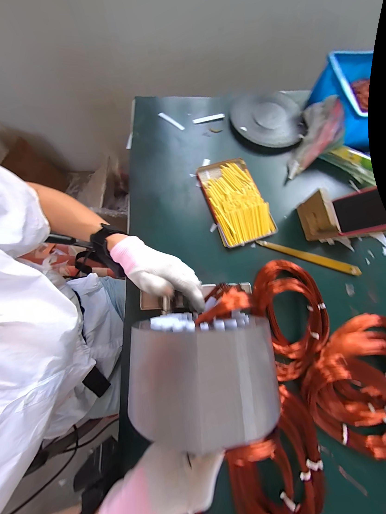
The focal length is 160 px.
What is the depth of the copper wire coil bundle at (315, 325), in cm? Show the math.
Edges: (266, 263), (306, 369)
Actual span ~ 20.7 cm
Apparent span = sqrt((306 - 266)**2 + (369 - 263)**2) = 113 px
Depth = focal length * actual span / apparent span = 160 * 20.7 / 113 = 29.3 cm
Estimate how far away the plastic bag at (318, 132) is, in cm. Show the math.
Edges: (336, 97), (288, 179)
Actual span ~ 22.2 cm
Apparent span = sqrt((336 - 288)**2 + (179 - 97)**2) = 95 px
Depth = focal length * actual span / apparent span = 160 * 22.2 / 95 = 37.4 cm
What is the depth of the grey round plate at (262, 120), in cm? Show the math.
Edges: (229, 119), (303, 119)
Actual span ~ 19.2 cm
Apparent span = 303 - 229 = 74 px
Depth = focal length * actual span / apparent span = 160 * 19.2 / 74 = 41.5 cm
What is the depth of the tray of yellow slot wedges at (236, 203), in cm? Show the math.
Edges: (220, 162), (252, 242)
Actual span ~ 19.0 cm
Apparent span = sqrt((252 - 220)**2 + (242 - 162)**2) = 86 px
Depth = focal length * actual span / apparent span = 160 * 19.0 / 86 = 35.3 cm
